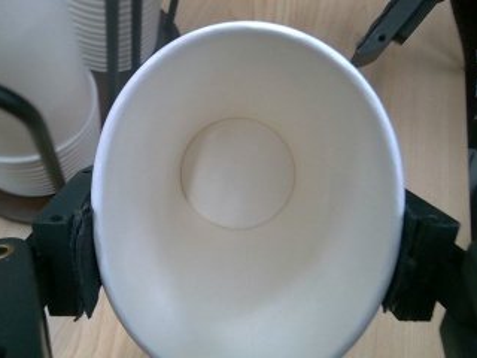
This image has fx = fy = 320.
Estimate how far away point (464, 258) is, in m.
0.07
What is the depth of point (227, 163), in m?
0.14
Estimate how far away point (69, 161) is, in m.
0.17
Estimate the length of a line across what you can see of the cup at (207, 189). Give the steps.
True size ≈ 7.2 cm
Edges: (93, 189), (403, 189)
Size in the image = 403 − 93 = 310 px
